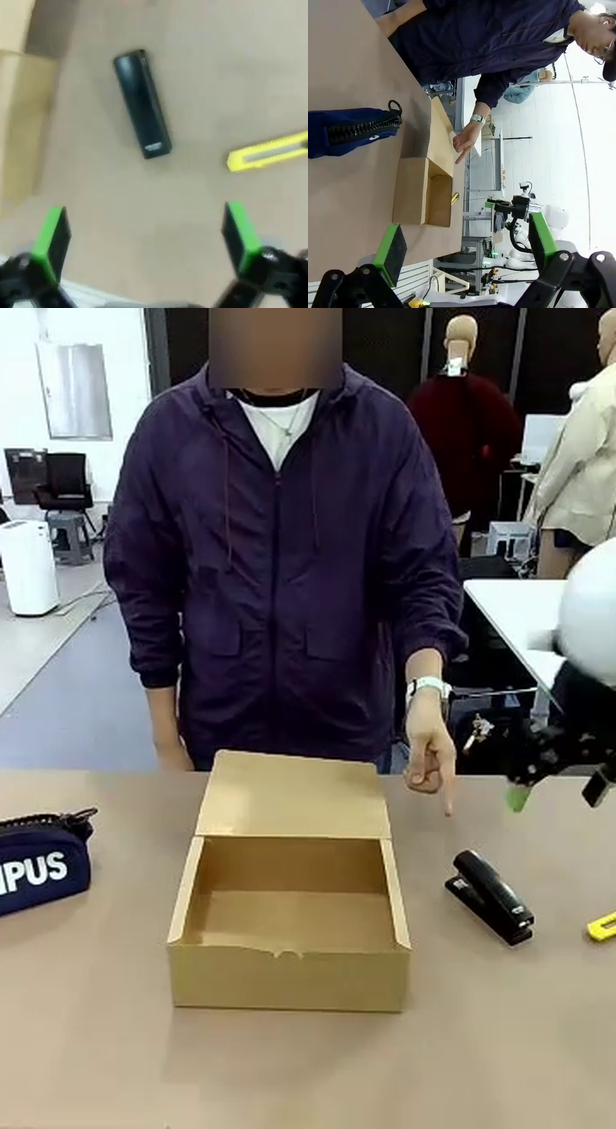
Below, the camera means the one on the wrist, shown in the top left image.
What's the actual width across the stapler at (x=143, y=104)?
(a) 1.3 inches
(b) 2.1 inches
(a)
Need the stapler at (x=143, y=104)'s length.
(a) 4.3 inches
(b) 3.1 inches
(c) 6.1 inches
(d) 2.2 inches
(a)
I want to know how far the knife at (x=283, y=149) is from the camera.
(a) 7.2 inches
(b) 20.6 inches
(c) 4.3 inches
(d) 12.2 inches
(d)
